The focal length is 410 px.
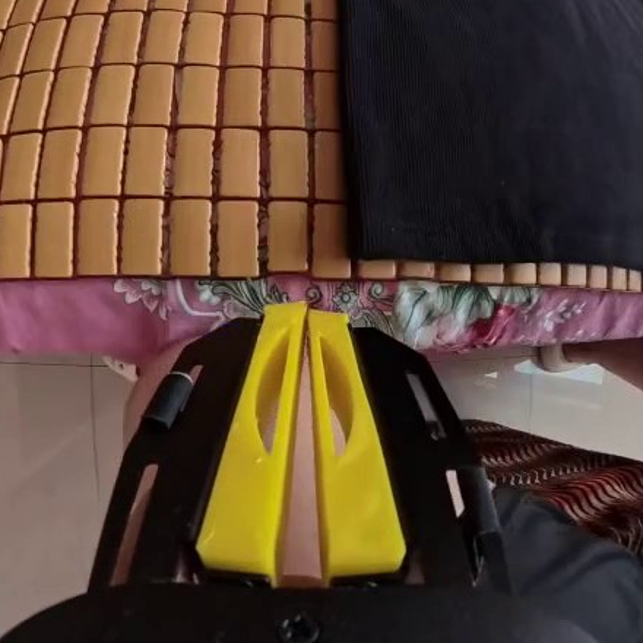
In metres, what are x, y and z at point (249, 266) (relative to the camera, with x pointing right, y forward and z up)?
(-0.038, 0.214, 0.029)

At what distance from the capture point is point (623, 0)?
299 mm

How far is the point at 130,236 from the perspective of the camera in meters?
0.203

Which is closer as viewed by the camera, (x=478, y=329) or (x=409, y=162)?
(x=409, y=162)

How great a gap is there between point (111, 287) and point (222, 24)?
0.176 m

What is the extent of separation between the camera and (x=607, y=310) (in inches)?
11.56

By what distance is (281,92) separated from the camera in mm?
218

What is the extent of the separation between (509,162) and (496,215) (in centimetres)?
4.1

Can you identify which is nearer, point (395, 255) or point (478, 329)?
point (395, 255)

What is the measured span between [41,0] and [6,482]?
0.871m

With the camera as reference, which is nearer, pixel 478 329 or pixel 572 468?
pixel 478 329

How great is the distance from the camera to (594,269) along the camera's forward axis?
0.870ft

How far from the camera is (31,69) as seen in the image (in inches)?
7.36

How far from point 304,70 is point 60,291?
0.632 ft

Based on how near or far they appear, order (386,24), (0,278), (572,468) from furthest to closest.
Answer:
(572,468)
(386,24)
(0,278)

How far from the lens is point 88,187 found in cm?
19.6

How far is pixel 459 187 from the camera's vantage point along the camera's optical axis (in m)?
0.234

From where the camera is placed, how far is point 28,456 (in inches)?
26.89

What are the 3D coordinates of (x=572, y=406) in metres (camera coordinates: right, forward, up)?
(0.677, 0.985, -0.236)

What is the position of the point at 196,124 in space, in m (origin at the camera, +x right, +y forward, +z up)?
(-0.071, 0.210, 0.110)

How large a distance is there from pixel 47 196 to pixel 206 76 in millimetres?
114

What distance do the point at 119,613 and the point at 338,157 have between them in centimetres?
22.4

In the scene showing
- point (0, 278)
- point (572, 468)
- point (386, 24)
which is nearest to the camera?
point (0, 278)
